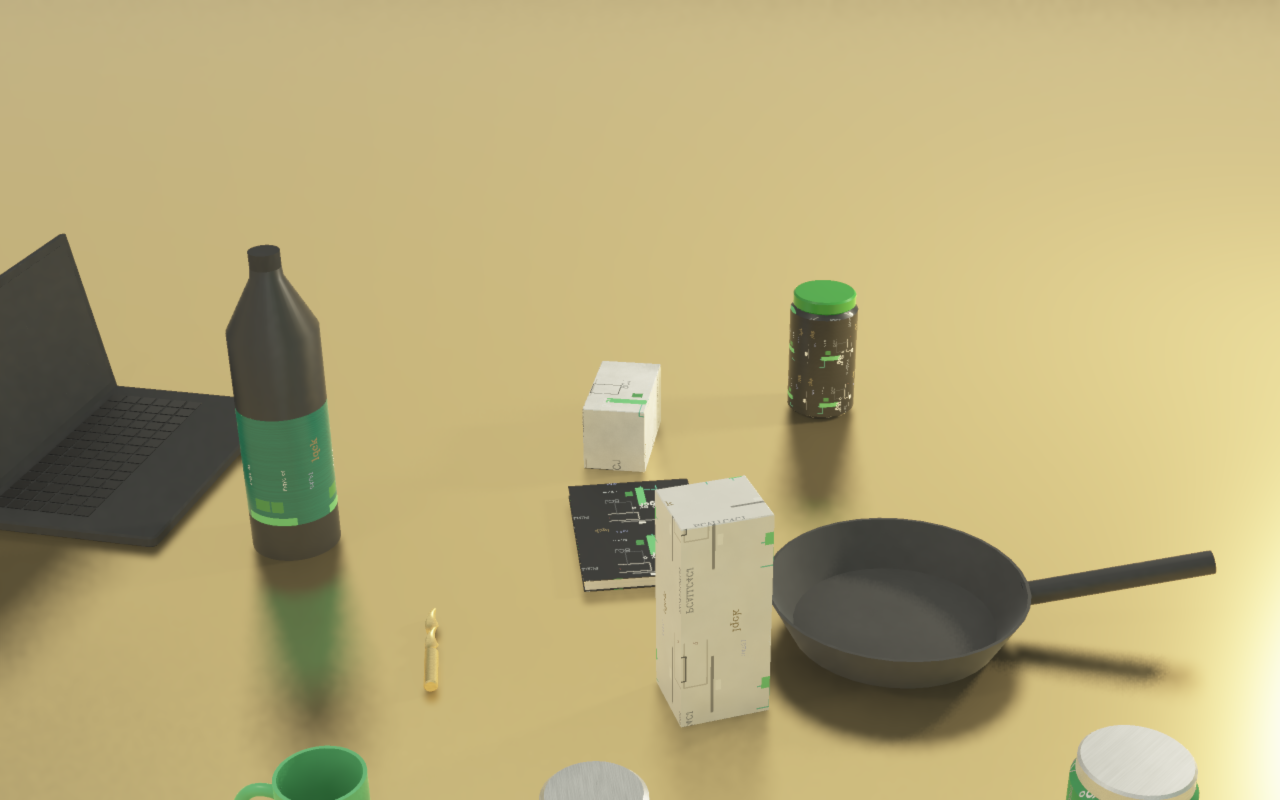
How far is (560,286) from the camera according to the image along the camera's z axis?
2.290m

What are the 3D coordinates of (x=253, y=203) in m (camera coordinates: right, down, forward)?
(-0.594, -0.302, 2.597)

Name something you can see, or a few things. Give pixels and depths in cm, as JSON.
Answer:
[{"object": "bottle", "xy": [282, 415], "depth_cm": 160.0}, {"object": "box", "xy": [713, 599], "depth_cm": 137.9}]

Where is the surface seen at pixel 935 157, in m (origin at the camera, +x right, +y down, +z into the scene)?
(0.483, -0.396, 2.762)

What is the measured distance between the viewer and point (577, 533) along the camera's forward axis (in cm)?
168.8

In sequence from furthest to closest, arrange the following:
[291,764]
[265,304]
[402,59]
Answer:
[402,59] → [265,304] → [291,764]

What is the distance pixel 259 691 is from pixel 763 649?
443mm

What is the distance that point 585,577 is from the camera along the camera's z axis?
1.615 metres

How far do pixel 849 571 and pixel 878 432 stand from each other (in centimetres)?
30.3

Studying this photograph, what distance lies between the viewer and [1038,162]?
2734 mm

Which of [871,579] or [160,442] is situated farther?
[160,442]

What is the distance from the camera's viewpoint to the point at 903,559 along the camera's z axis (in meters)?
1.638

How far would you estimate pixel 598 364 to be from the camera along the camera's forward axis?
2069 millimetres

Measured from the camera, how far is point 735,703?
56.41 inches

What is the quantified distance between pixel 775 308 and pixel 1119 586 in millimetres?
788

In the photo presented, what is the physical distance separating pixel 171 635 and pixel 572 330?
2.491ft

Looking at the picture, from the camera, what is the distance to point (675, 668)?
1.416 m

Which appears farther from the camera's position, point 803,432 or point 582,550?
point 803,432
